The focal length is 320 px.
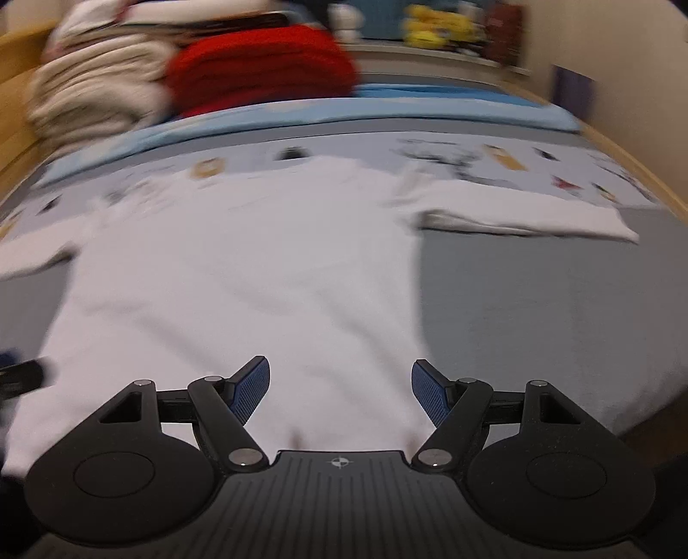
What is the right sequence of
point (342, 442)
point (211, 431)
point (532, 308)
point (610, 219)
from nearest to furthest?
point (211, 431) → point (342, 442) → point (532, 308) → point (610, 219)

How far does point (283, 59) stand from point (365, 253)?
734 mm

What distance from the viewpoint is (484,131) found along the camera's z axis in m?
0.707

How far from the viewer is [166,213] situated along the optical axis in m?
0.451

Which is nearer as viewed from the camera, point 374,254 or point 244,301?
point 244,301

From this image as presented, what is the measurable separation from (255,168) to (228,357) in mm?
396

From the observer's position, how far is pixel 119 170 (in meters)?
0.611

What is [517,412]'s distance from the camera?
0.258ft

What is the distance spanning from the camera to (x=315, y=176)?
51.0cm

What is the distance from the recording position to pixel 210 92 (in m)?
0.775

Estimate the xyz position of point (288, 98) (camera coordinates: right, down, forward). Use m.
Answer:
(-0.159, -0.575, 0.839)

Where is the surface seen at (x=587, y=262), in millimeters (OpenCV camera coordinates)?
(355, -40, 363)

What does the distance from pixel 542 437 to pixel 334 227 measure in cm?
37.3

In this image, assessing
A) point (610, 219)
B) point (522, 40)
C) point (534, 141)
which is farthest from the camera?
point (522, 40)

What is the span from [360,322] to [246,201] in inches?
11.01

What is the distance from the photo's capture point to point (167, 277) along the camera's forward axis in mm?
351

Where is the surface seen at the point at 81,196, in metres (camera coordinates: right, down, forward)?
(-0.596, -0.213, 0.537)

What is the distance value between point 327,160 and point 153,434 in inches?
22.45

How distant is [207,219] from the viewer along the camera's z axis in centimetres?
43.4

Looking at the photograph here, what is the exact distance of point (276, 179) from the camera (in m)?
0.511

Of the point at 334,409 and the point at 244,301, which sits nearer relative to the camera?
the point at 334,409

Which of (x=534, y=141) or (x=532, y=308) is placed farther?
(x=534, y=141)

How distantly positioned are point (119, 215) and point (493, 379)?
607 mm
